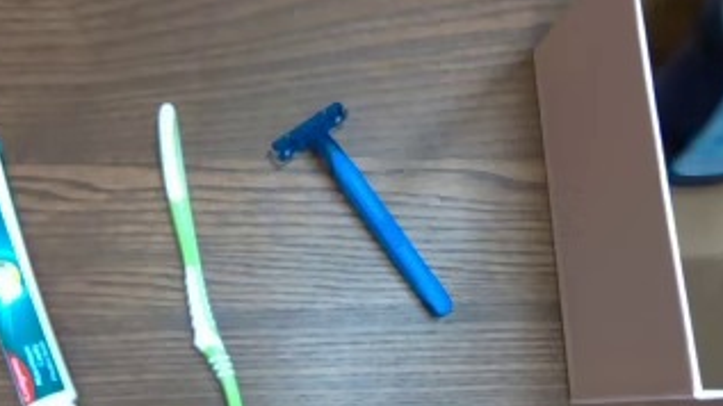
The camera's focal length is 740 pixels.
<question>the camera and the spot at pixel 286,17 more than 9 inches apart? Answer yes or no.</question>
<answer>Yes</answer>
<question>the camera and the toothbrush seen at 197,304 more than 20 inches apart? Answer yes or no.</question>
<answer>No</answer>
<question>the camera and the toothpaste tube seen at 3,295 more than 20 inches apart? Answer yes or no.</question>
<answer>No</answer>
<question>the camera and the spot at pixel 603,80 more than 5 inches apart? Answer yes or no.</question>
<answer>Yes</answer>
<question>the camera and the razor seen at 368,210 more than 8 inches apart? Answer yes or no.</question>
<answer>Yes</answer>
